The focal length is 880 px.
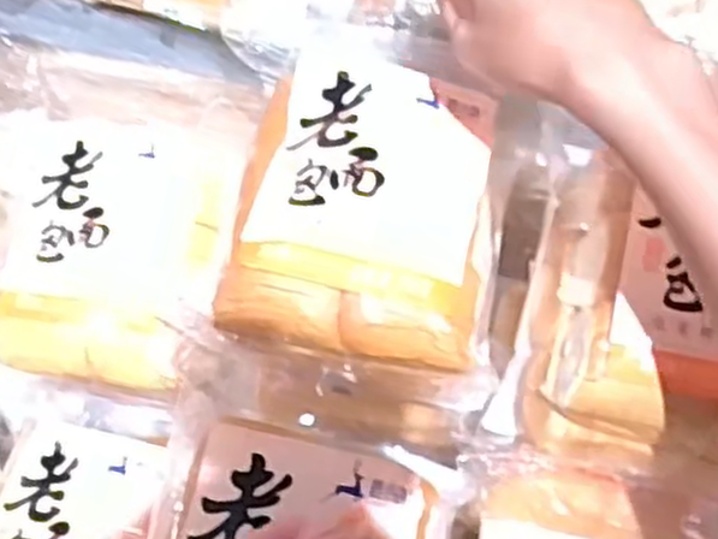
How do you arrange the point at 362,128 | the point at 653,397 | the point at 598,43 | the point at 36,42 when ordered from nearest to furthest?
the point at 598,43
the point at 653,397
the point at 362,128
the point at 36,42

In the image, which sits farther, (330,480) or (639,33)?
(330,480)

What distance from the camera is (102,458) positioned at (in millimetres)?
567

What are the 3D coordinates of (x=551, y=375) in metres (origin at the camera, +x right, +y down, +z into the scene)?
(0.100, 0.055, 0.456)

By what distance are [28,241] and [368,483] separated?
29.2 centimetres

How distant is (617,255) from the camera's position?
437 mm

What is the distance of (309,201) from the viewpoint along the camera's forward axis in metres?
0.450

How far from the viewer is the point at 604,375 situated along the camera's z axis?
413 mm

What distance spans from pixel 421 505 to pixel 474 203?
0.158 metres

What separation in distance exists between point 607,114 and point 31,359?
39.6 centimetres

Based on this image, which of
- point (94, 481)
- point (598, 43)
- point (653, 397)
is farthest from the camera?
point (94, 481)

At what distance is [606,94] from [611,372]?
13.6 centimetres

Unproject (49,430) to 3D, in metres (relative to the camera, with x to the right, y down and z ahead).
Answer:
(-0.206, 0.107, 0.590)

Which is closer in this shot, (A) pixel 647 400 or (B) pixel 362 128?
(A) pixel 647 400

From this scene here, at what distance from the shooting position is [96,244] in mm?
577

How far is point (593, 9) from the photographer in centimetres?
37.4

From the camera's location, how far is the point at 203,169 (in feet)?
1.924

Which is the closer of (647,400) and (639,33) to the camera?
(639,33)

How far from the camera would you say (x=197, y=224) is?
579 millimetres

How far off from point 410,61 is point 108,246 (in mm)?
228

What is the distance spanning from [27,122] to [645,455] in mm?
528

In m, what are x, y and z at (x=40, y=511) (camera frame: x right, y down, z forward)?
(-0.204, 0.155, 0.567)

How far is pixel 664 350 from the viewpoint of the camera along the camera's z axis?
413 mm
